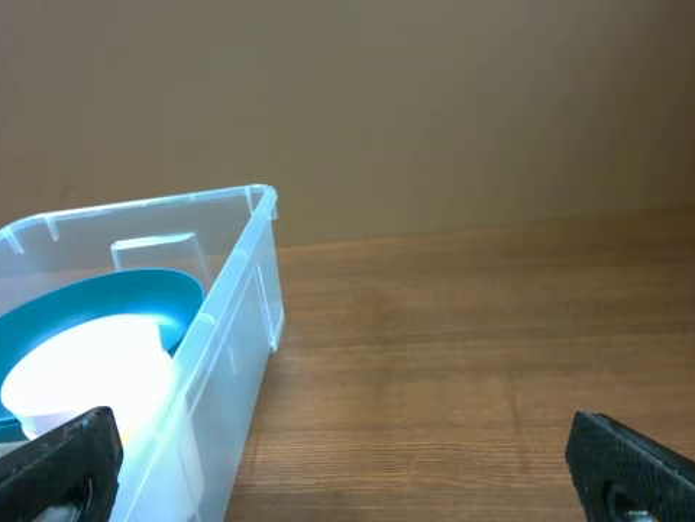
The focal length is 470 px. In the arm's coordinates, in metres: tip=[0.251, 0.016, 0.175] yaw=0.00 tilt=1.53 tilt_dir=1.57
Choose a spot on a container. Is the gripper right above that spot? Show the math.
Container: pixel (201, 232)
Where the gripper would land: below the image
Offset right in the image: about -0.171 m
Offset up in the image: about 0.363 m
Image right, in the arm's axes = (cos(yaw), sin(yaw)) = (cos(0.00), sin(0.00)) = (1.000, 0.000)
Image up, in the arm's axes = (-sin(yaw), cos(yaw)) = (0.000, 1.000)
Move = offset right * image right + offset up * image up = -0.171 * (1.000, 0.000) + 0.363 * (0.000, 1.000) = (-0.171, 0.363) m
Target = tip + move = (0.251, 0.016) + (-0.171, 0.363) = (0.080, 0.379) m
Distance to move = sqrt((-0.171)^2 + 0.363^2) = 0.401 m
Lined up (within 0.02 m)? 0.401 >= 0.02, so no
